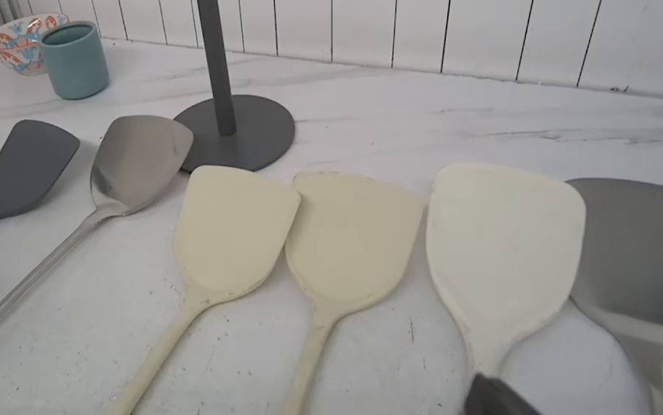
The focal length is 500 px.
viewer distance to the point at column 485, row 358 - 13 in
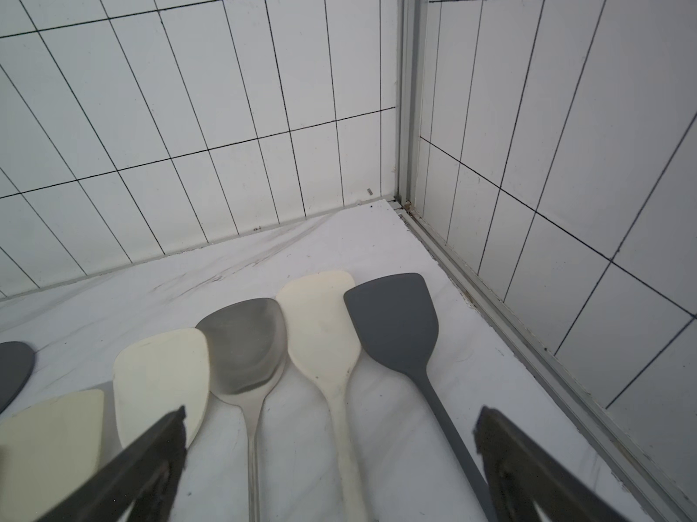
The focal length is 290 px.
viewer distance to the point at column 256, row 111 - 16 in
